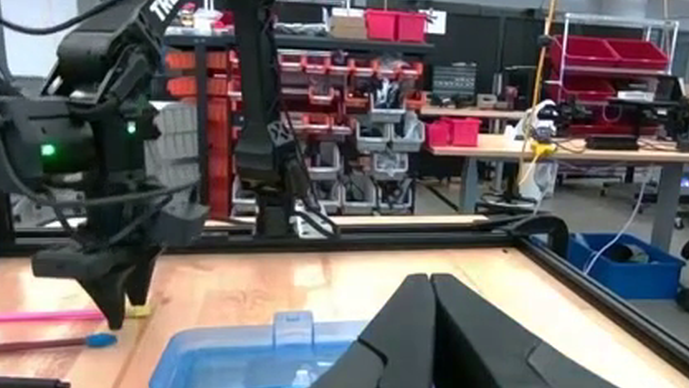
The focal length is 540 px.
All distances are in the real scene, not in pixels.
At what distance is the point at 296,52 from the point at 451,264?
5.418 feet

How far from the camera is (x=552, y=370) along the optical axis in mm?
63

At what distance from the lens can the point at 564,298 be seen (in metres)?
0.613

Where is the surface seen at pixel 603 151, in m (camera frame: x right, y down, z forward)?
(1.208, -0.200, 2.422)

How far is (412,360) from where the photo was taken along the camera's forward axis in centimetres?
6.7

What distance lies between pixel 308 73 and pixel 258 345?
70.41 inches

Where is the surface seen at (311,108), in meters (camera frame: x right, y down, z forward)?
(-0.132, -0.353, 2.229)

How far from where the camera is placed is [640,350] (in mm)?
496

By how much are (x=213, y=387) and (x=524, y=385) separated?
421 mm

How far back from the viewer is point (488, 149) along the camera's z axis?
2364 mm

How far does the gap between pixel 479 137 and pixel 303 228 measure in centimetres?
196.8

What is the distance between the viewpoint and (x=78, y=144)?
0.462m

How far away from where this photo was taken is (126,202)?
487 mm

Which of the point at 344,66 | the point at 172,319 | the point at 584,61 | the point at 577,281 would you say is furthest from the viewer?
the point at 584,61

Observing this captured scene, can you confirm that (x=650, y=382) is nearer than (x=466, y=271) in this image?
Yes

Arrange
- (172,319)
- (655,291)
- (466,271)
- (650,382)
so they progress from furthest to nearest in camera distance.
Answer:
(655,291) > (466,271) > (172,319) > (650,382)

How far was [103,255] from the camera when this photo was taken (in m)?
0.467

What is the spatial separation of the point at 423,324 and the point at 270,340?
44.8 cm

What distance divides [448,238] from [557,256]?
0.506 feet

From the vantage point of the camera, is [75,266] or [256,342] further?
[256,342]

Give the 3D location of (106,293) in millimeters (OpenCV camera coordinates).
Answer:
(-209, 88, 483)

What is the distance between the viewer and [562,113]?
9.357 feet

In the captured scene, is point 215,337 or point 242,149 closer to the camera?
point 215,337
